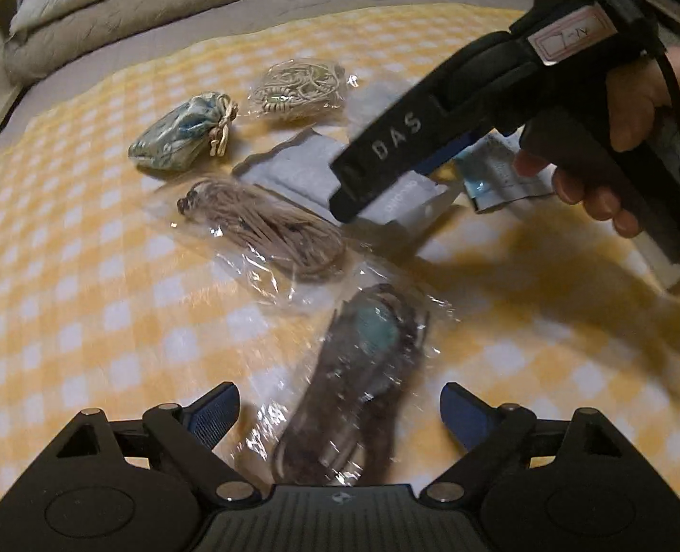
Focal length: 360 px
Determine the distance from the spot at (607, 155) to the spot at (547, 48). Measure in inches. Answer in JSON.
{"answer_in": 2.2}

Along the viewing direction, how far away is the spot at (608, 247) (inches)? Answer in JSON.
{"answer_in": 8.3}

I want the one farther from the camera, the spot at (607, 155) or the spot at (543, 471). Answer in JSON.
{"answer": "spot at (607, 155)"}

Where along the depth axis is the spot at (547, 48), counting from the camera (inches)? Answer in JSON.
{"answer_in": 3.5}

Which sits closer to the camera, the spot at (84, 320) or the spot at (99, 147), in this frame? Answer in JSON.
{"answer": "spot at (84, 320)"}

Give the depth of the spot at (563, 371) relative to the camera. Measure in inches. Answer in JSON.
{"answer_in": 6.6}

